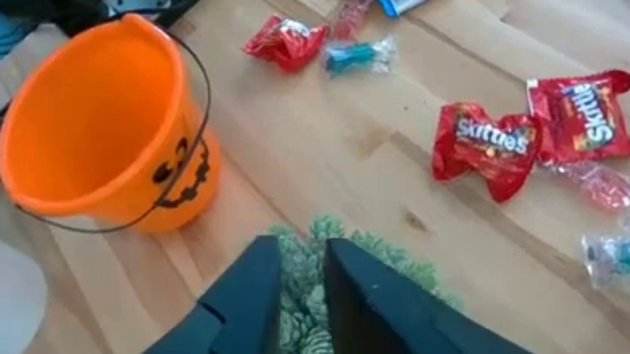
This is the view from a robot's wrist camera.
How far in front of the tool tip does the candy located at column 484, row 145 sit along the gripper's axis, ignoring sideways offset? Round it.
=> roughly 11 inches
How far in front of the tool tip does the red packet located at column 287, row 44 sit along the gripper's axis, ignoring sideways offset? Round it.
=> roughly 16 inches
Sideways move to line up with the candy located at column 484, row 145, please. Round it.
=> right 6 inches
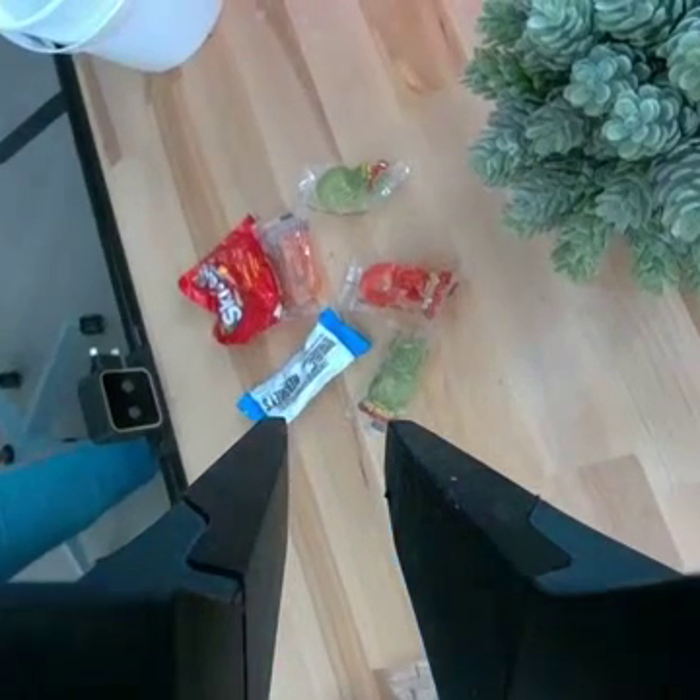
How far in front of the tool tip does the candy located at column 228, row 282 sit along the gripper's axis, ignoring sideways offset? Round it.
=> roughly 12 inches
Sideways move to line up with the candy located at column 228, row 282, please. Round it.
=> left 2 inches
